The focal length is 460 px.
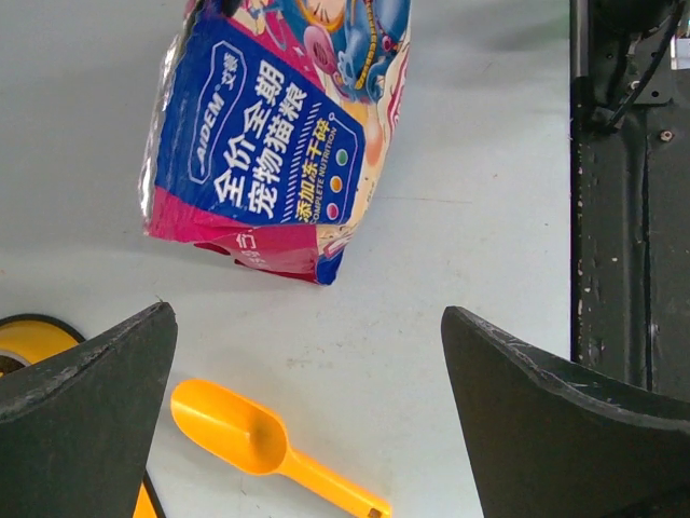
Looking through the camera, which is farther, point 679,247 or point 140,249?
point 140,249

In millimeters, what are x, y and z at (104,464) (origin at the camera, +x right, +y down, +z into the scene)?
(-52, 44, 96)

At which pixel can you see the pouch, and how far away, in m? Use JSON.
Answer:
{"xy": [277, 140], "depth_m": 0.272}

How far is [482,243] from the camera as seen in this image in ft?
1.548

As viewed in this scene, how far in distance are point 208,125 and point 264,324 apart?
28.6 centimetres

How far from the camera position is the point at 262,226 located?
27.2cm

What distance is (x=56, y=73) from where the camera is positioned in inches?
21.35

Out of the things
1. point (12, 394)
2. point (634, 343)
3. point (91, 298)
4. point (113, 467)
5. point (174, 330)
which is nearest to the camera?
point (12, 394)

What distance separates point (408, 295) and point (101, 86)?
0.434 m

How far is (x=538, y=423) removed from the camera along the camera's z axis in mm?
89

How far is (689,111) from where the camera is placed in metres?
0.467

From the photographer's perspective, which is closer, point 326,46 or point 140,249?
point 326,46

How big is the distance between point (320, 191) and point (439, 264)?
203 millimetres

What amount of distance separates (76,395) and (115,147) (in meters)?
0.511

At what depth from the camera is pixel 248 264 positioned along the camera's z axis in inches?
17.51

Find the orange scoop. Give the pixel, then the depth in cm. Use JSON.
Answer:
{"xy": [250, 426], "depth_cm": 44.5}

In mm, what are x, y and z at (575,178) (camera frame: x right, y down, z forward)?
(227, -80, 475)

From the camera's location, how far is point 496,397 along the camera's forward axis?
108 mm

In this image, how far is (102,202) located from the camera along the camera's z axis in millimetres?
512
